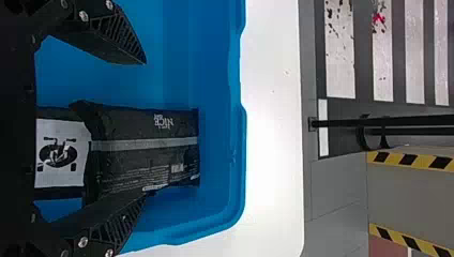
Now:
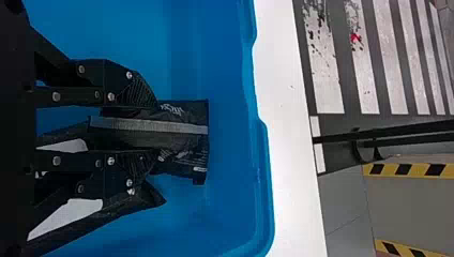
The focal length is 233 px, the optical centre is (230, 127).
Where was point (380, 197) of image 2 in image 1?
[381, 185]
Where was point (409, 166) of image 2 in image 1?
[414, 157]
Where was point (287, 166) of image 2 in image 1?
[273, 150]
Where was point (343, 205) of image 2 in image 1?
[342, 189]
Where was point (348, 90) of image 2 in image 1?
[362, 75]
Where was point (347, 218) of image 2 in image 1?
[344, 202]
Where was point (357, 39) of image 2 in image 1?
[380, 20]
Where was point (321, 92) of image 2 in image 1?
[333, 75]
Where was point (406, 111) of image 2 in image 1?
[422, 101]
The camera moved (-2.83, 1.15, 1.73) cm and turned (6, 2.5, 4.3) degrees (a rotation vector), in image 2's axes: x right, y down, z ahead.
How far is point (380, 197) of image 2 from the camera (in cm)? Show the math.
Match in image 1: (381, 185)
Lens distortion: small
Without the rotation = (381, 185) rotated by (-6, -2.5, -4.3) degrees = (376, 198)
Disparity in x = 376 - 380 = -4 px, too small to triangulate
Estimated depth ≈ 196.3 cm
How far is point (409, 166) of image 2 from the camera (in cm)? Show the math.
Match in image 1: (414, 157)
Lens distortion: small
Without the rotation = (414, 157) rotated by (-6, -2.5, -4.3) degrees = (403, 167)
Disparity in x = 403 - 409 = -6 px, too small to triangulate
Estimated depth ≈ 179.4 cm
